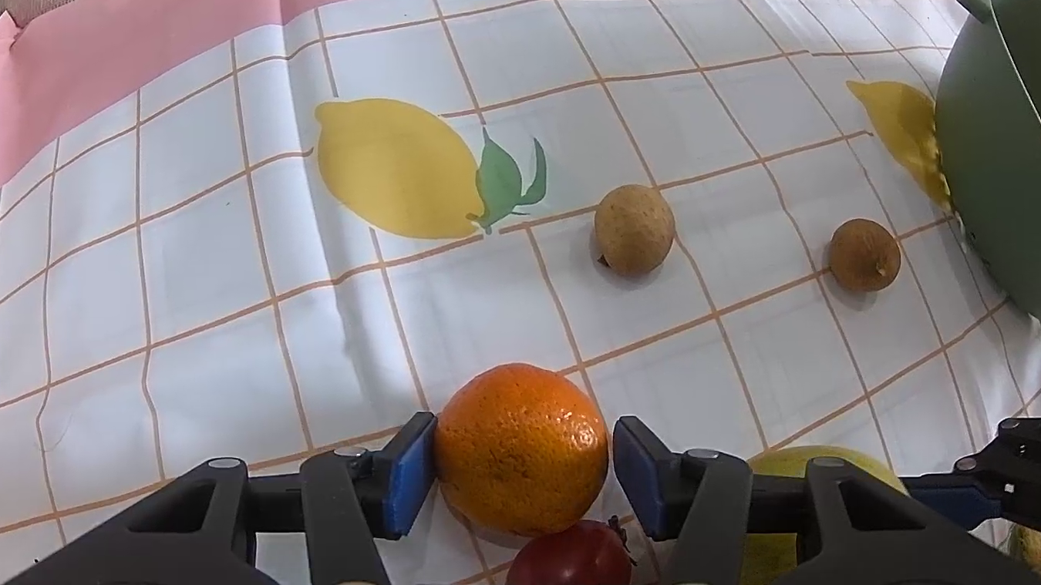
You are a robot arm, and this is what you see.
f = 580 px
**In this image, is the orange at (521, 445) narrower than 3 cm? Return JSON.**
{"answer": false}

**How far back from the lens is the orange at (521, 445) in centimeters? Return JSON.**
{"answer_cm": 12.4}

